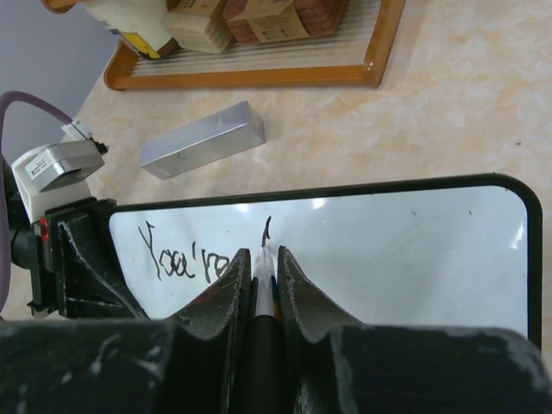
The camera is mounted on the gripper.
the point at (x=545, y=264) depth from viewpoint ... 256 millimetres.
the point at (x=163, y=235) distance from lens ... 258 millimetres.
camera-nearest of the point at (x=20, y=79) and the point at (x=410, y=381) ... The point at (x=410, y=381).
the point at (x=288, y=107) z-depth ... 431 millimetres.
line length the point at (x=546, y=163) to the point at (x=410, y=381) ... 330 millimetres.
